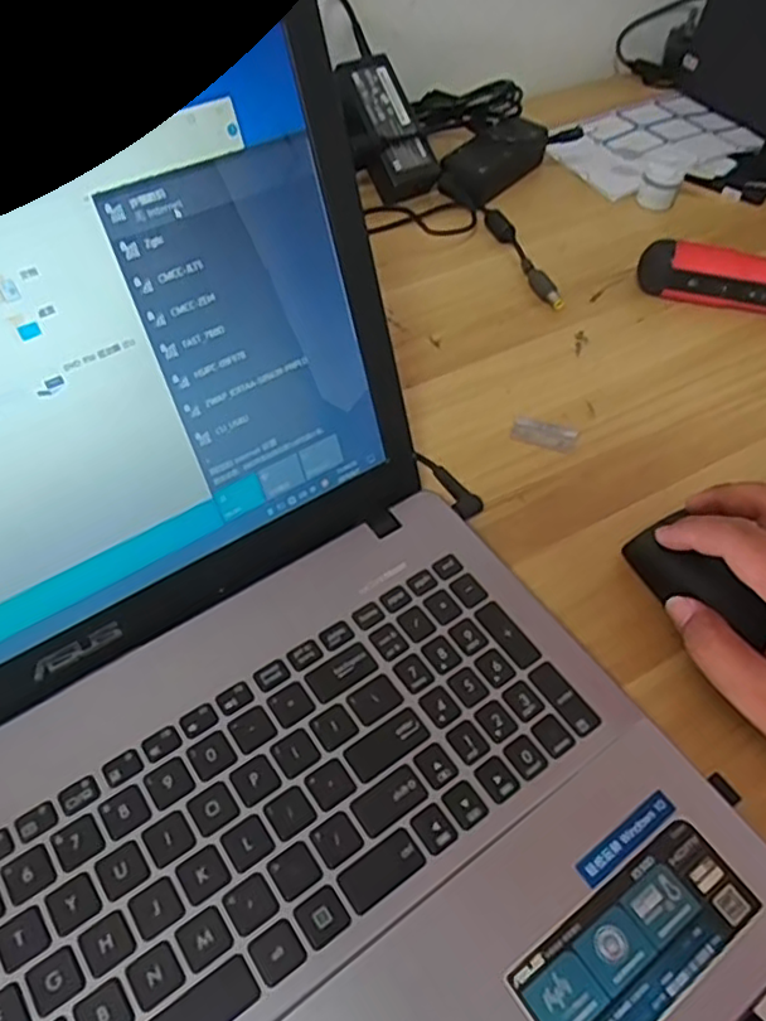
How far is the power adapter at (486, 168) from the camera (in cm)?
61.3
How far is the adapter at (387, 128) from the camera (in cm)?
58.2
